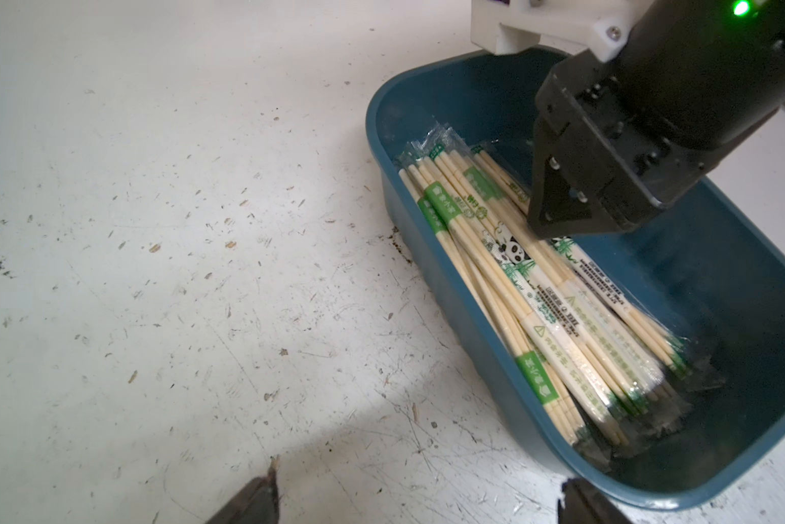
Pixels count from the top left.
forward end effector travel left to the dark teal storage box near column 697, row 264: 137 mm
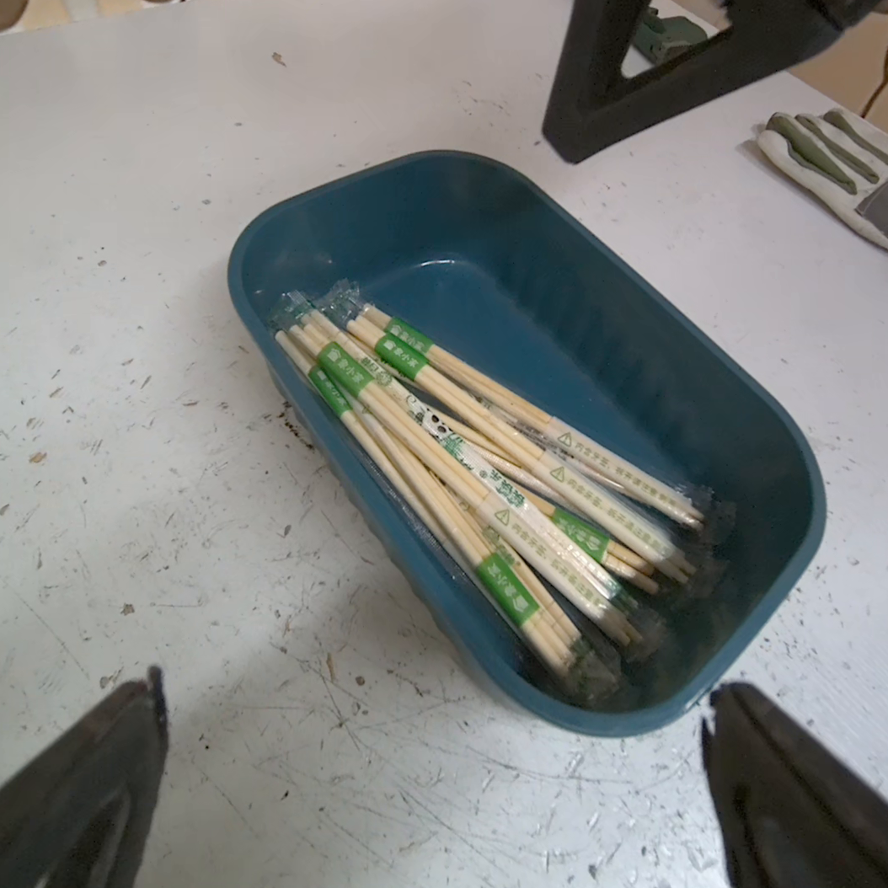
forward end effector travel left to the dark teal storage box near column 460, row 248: 291 mm
